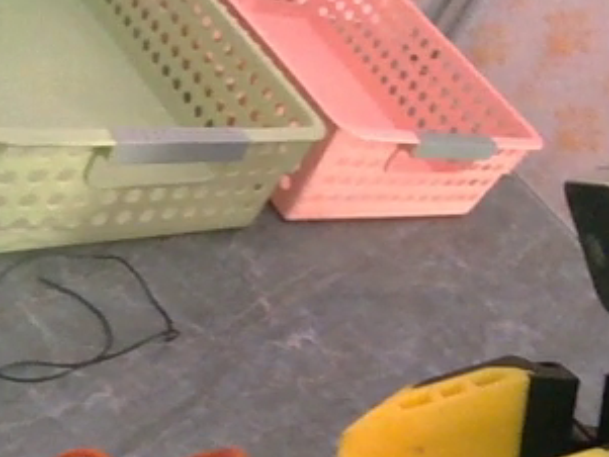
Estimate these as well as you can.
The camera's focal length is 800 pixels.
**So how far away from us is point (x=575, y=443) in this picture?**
around 9.7 inches

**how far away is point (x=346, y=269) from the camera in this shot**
around 20.4 inches

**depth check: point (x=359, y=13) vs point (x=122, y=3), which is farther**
point (x=359, y=13)

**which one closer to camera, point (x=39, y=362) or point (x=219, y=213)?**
point (x=39, y=362)

